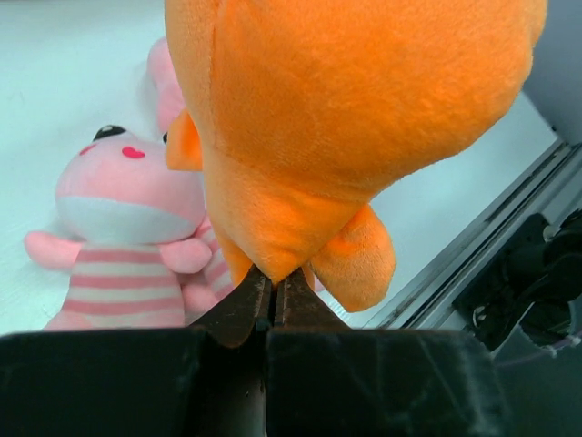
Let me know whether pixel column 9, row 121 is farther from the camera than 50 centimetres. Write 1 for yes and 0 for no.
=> 0
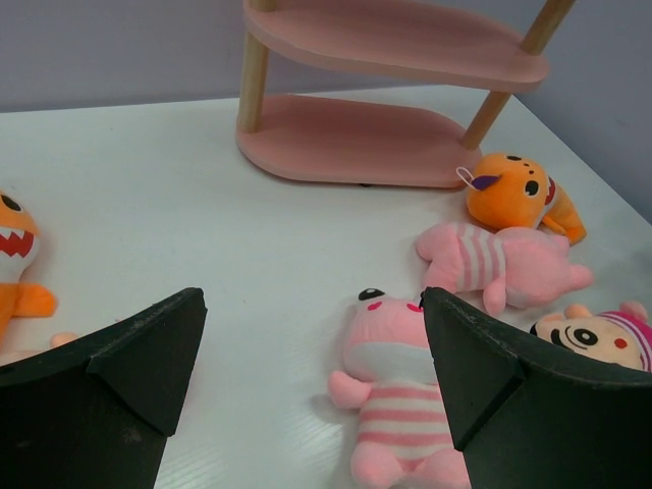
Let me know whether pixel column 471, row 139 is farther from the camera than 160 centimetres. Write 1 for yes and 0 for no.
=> 0
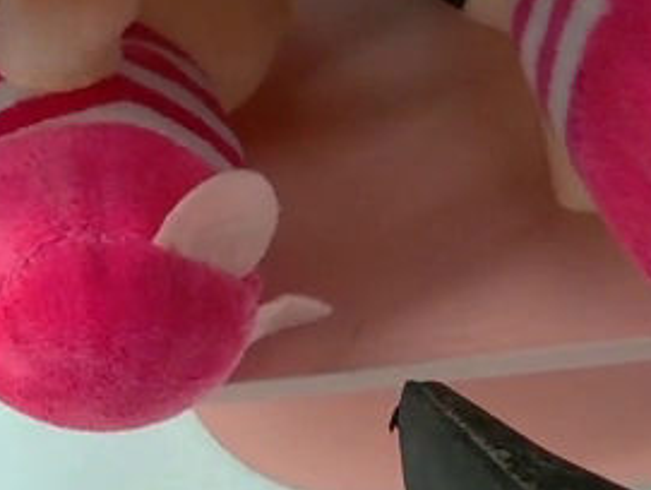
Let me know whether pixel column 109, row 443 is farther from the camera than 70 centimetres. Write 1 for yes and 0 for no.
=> 0
